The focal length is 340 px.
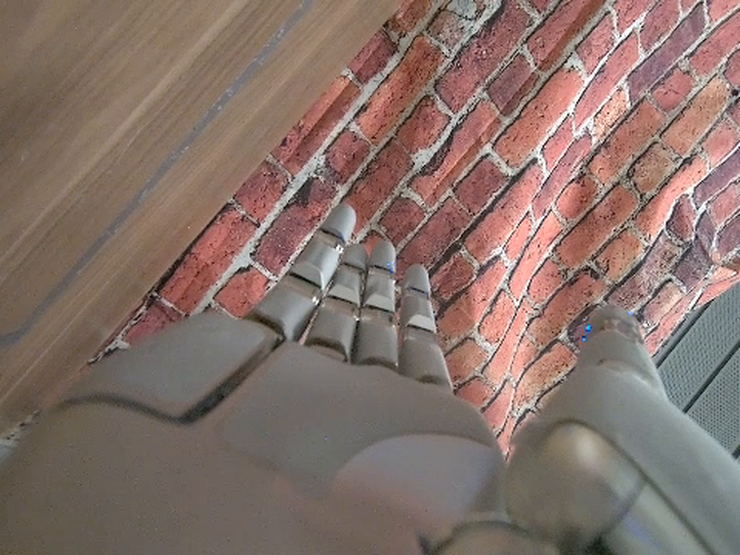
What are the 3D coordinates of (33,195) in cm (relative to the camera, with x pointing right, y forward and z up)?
(-19.2, 22.4, 4.4)

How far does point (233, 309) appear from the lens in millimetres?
614

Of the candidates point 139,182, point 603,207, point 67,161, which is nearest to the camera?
point 67,161

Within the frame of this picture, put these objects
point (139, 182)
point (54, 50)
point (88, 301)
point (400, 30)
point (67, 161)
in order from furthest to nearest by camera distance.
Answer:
1. point (400, 30)
2. point (88, 301)
3. point (139, 182)
4. point (67, 161)
5. point (54, 50)

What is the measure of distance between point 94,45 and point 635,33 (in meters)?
0.785

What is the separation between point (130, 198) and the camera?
12.41 inches

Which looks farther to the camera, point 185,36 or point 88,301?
point 88,301

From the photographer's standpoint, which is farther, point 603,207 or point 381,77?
point 603,207

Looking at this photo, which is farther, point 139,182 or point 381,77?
point 381,77

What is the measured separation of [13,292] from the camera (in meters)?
0.278

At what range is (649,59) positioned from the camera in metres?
0.606

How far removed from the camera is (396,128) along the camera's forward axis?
1.962 feet

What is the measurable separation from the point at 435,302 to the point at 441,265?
69 millimetres

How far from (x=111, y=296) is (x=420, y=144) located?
48.1 centimetres

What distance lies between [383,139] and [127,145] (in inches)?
16.55

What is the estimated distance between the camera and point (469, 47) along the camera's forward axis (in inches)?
22.10

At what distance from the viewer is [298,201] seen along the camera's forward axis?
2.054ft

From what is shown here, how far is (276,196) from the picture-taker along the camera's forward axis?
0.612 m

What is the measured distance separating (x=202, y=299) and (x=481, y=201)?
500 millimetres

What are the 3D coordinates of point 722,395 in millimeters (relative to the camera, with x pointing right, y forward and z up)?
(1297, 1106, -400)

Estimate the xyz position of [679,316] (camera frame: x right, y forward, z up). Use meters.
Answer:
(0.658, 0.655, -0.077)

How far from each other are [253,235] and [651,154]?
764 mm

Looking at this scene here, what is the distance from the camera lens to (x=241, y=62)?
298 millimetres
